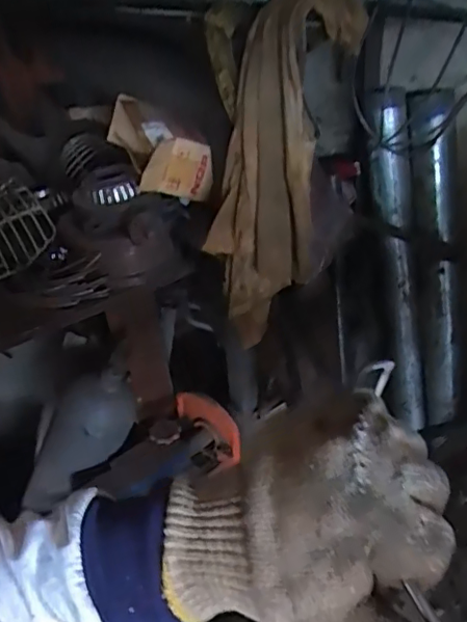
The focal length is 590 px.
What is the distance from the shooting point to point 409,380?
1307mm

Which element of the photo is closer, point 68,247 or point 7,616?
point 7,616

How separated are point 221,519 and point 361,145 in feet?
3.48

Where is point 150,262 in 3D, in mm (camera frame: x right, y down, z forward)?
(-155, -90, 1124)

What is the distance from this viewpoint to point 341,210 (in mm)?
1050

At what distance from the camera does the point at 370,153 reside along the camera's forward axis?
1.17 metres

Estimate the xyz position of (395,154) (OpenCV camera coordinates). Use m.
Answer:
(0.308, -0.296, 1.127)

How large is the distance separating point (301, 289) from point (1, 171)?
0.86m

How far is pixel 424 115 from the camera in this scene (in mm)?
1063

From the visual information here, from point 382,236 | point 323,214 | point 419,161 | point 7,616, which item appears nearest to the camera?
point 7,616

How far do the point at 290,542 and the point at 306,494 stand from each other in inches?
0.80

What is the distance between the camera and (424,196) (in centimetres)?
113.9

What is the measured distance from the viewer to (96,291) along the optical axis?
110.4 centimetres

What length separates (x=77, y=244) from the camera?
112.7 cm

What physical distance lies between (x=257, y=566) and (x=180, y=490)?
5.8cm

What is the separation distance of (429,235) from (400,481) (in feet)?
3.31

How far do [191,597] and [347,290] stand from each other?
3.617 ft

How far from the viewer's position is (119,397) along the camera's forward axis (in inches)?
46.80

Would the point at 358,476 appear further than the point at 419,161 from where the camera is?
No

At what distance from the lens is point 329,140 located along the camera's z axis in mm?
1410

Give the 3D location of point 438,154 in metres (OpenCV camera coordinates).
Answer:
(0.388, -0.296, 1.123)

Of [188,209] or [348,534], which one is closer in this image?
[348,534]

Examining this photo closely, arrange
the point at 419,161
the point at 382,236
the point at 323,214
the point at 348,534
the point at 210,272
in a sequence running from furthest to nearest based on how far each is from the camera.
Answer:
the point at 210,272 → the point at 382,236 → the point at 419,161 → the point at 323,214 → the point at 348,534
